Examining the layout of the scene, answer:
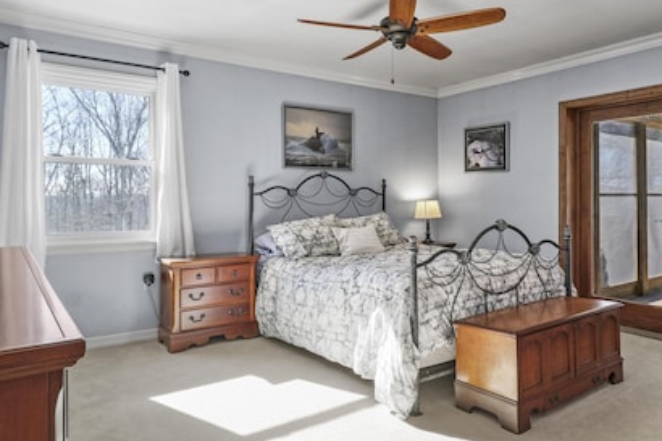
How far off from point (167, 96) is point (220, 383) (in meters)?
2.47

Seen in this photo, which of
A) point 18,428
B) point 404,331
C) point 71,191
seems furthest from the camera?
point 71,191

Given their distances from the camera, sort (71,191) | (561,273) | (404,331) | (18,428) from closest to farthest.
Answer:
(18,428)
(404,331)
(561,273)
(71,191)

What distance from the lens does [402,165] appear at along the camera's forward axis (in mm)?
6231

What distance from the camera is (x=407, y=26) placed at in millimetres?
2995

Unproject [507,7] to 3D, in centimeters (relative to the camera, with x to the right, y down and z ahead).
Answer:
(130, -156, 360)

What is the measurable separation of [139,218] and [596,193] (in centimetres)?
437

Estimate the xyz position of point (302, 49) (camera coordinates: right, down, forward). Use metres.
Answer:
(-0.25, -1.60, 4.78)

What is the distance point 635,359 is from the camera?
12.6ft

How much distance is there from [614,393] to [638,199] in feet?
7.25

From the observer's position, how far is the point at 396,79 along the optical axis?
5.92m

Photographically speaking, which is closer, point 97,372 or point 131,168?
point 97,372

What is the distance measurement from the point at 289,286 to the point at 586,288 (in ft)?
9.85

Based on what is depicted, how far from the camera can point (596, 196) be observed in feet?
16.3

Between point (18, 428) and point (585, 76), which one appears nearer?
point (18, 428)

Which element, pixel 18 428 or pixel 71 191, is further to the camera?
pixel 71 191

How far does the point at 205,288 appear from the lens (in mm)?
4447

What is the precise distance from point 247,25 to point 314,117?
1.54 meters

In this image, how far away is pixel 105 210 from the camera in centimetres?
462

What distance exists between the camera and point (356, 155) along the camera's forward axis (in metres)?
5.88

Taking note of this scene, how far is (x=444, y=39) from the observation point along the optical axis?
4.38 metres

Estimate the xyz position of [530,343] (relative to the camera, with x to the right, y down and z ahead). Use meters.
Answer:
(1.09, 0.67, 2.77)

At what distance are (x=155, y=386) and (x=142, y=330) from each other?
1.23 m
